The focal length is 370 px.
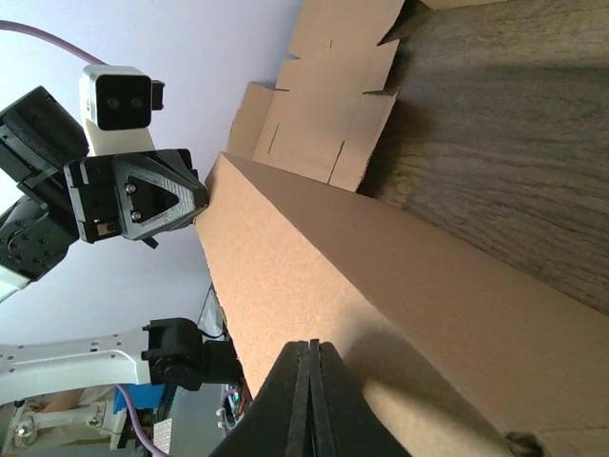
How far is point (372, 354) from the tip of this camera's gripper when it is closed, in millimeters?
17

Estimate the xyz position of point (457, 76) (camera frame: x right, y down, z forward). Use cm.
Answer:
(14.0, -13.7, 33.4)

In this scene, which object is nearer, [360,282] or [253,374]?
[360,282]

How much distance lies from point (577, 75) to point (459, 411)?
0.262 meters

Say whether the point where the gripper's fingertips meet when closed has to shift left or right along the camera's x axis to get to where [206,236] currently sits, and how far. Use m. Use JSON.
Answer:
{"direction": "left", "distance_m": 0.063}

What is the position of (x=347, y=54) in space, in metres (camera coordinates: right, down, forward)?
(0.063, -0.241, 0.513)

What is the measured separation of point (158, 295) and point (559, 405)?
840mm

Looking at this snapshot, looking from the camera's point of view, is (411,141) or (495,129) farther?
(411,141)

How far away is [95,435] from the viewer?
4.592 feet

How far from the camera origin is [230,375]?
0.551m

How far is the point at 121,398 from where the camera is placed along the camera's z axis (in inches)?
39.18

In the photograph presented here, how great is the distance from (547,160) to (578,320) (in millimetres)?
124

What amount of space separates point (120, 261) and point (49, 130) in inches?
19.94

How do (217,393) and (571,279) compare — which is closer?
(571,279)

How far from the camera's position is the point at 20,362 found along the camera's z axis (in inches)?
17.60

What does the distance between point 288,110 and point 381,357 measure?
62.0 centimetres

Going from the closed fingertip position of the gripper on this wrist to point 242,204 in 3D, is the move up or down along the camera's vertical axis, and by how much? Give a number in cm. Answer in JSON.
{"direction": "up", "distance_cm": 4.8}

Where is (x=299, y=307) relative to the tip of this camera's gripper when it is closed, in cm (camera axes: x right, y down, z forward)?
(-0.3, -0.7, 3.3)

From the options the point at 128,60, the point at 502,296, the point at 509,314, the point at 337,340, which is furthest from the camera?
the point at 128,60

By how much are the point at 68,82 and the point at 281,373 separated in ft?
2.437

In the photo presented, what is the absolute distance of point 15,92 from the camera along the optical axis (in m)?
0.611

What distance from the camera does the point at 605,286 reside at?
202 mm

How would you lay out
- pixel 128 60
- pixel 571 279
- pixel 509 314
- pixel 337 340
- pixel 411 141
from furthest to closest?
pixel 128 60 → pixel 411 141 → pixel 571 279 → pixel 509 314 → pixel 337 340

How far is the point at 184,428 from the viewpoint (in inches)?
31.31

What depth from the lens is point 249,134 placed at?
0.761 meters

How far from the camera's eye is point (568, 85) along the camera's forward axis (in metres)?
0.244

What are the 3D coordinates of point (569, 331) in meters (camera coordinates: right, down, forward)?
(0.104, 0.040, 0.143)
